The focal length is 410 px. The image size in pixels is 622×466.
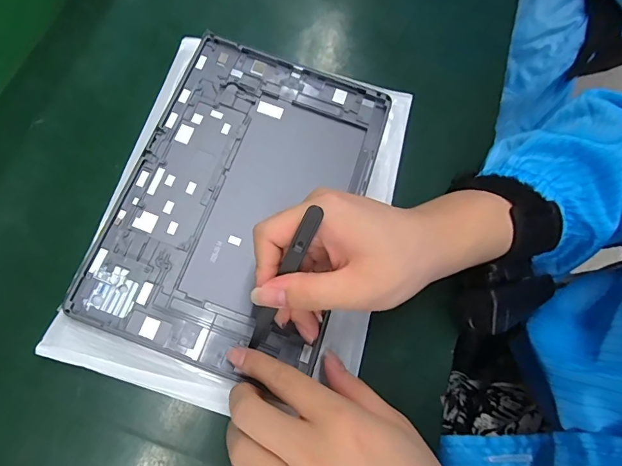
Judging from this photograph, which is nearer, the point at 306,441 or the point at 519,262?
the point at 306,441

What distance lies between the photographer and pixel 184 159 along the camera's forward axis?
30.9 centimetres

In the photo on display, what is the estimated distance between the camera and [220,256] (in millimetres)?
289

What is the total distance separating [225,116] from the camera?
12.97 inches

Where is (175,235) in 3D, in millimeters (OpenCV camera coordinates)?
(-98, 2, 286)

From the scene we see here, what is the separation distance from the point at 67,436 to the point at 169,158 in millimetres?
201

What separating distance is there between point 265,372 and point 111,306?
113mm

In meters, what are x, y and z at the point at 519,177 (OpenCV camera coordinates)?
(0.132, -0.035, 0.295)

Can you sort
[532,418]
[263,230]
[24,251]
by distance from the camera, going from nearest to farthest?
[263,230]
[24,251]
[532,418]

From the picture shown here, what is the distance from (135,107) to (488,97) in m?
0.31

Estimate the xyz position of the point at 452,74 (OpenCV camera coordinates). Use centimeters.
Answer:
(12.5, -14.5, 41.1)

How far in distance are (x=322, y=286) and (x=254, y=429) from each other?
0.271ft

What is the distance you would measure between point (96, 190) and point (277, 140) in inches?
5.69

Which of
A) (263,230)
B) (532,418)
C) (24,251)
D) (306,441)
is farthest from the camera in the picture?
(532,418)

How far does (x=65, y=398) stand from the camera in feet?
0.78

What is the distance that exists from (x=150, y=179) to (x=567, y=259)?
0.995ft

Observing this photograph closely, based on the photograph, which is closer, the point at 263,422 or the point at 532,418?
the point at 263,422

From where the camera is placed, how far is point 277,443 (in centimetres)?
20.5

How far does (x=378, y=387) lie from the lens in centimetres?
29.9

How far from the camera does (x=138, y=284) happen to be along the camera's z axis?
0.878ft

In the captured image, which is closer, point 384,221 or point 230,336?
point 384,221

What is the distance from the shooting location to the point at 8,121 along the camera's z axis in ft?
0.95

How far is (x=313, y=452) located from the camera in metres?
0.20
